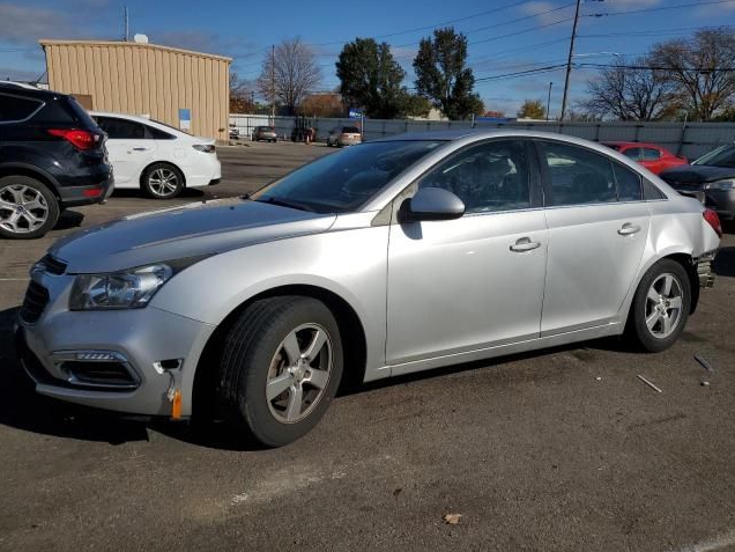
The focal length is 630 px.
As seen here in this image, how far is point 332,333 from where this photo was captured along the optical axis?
319 cm

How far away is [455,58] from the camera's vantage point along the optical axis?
74.8 metres

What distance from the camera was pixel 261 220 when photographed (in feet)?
10.8

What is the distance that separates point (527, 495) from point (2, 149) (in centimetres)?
731

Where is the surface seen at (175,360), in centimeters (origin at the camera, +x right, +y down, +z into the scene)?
(-85, 37, 281)

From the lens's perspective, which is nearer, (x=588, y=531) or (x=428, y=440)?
(x=588, y=531)

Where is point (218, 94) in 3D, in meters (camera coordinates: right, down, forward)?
(-7.76, -9.49, 33.18)

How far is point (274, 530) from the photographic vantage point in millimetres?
2515

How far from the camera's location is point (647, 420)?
3589 mm

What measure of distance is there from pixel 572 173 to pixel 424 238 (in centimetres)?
141

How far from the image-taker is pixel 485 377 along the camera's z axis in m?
4.14

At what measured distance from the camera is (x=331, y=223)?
10.6 ft

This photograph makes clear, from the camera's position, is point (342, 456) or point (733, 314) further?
point (733, 314)

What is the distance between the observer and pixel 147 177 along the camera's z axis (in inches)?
460

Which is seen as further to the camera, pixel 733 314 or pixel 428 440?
pixel 733 314

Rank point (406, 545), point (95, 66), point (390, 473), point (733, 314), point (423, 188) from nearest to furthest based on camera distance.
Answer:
point (406, 545)
point (390, 473)
point (423, 188)
point (733, 314)
point (95, 66)

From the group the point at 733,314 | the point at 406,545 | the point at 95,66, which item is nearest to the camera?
the point at 406,545

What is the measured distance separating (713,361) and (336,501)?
3221mm

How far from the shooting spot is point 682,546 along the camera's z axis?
248 cm

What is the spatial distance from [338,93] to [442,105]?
44.9ft

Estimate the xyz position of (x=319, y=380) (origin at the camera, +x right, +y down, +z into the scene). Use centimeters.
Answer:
(-24, 53, 321)

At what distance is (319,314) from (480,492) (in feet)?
3.62

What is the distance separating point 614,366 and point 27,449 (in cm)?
362
